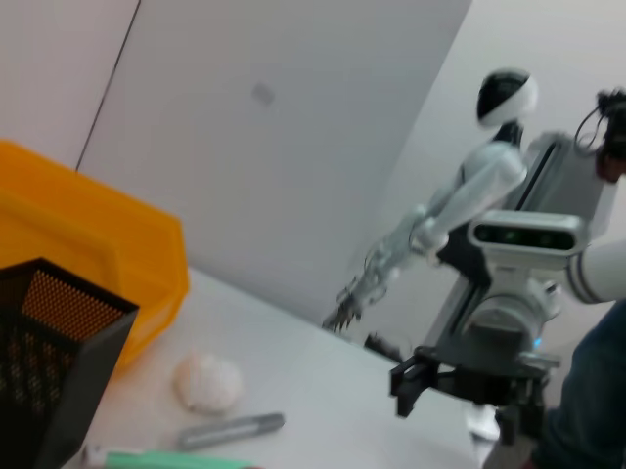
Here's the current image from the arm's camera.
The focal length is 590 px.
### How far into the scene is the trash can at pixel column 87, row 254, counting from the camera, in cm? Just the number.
42.1

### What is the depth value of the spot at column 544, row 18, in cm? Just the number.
236.2

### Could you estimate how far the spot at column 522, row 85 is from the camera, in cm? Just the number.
195.2

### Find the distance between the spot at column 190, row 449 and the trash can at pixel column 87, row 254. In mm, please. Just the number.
158

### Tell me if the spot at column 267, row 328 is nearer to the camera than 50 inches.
yep

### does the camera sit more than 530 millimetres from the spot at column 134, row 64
yep

